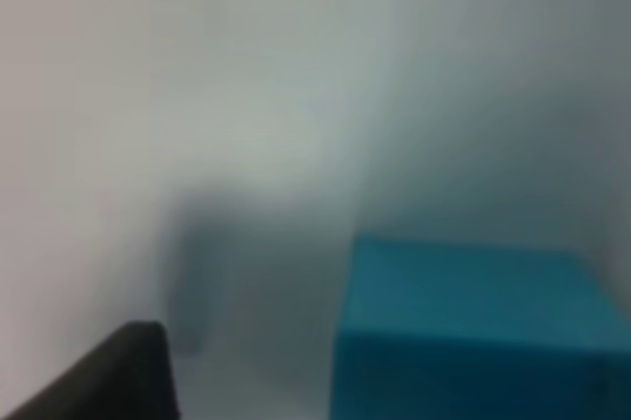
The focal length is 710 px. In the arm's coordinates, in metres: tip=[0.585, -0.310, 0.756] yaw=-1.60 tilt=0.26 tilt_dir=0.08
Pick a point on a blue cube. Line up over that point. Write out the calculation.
Blue cube: pixel (495, 346)
Where the gripper would land: (401, 354)
Offset right in the image ≈ 0.011 m
Offset up in the image ≈ 0.015 m
Image right, in the arm's axes = (cos(yaw), sin(yaw)) = (cos(-1.60), sin(-1.60)) = (-0.029, -1.000)
Image up, in the arm's axes = (-sin(yaw), cos(yaw)) = (1.000, -0.029)
Move = offset right × image right + offset up × image up = 0.011 × (-0.029, -1.000) + 0.015 × (1.000, -0.029) = (0.015, -0.011) m
Target = tip + move = (0.585, -0.310) + (0.015, -0.011) = (0.600, -0.321) m
Length of the move = √(0.015² + (-0.011)²) = 0.019 m
Lined up to begin with (within 0.02 m)? 0.019 < 0.02, so yes
